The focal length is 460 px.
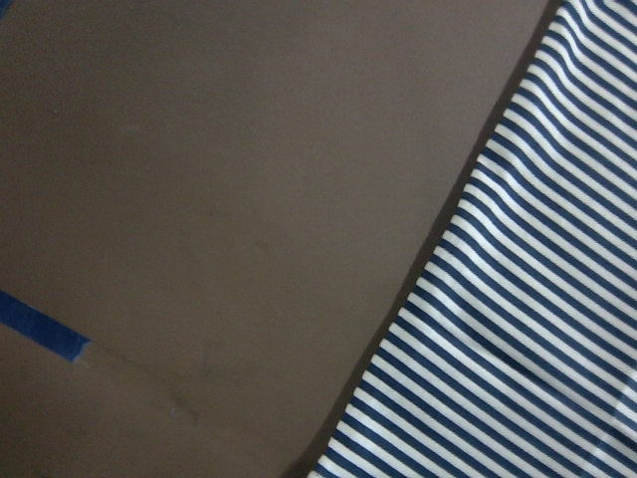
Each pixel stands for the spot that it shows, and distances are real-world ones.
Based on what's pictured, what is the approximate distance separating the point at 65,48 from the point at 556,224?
7.66 inches

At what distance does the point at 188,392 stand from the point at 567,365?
0.139 m

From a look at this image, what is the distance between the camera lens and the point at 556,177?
0.572 feet

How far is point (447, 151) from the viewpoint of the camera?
0.568 feet

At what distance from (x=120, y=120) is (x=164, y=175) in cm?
2.6

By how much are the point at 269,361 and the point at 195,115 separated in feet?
0.310

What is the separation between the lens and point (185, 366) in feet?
0.546

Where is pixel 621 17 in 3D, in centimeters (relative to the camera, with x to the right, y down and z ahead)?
(11.7, -8.7, 17.8)

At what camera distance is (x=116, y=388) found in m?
0.165

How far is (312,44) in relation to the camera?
0.570 ft

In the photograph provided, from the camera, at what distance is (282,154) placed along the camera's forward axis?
6.75 inches

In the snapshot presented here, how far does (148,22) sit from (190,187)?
0.064 metres

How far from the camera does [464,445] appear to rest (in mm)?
166

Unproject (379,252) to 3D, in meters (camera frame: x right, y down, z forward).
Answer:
(0.022, 0.004, 0.171)

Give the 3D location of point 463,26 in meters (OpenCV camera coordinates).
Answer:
(0.055, -0.082, 0.175)

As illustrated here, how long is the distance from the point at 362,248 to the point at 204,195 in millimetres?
61

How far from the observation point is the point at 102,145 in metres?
0.170

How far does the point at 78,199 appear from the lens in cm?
16.9
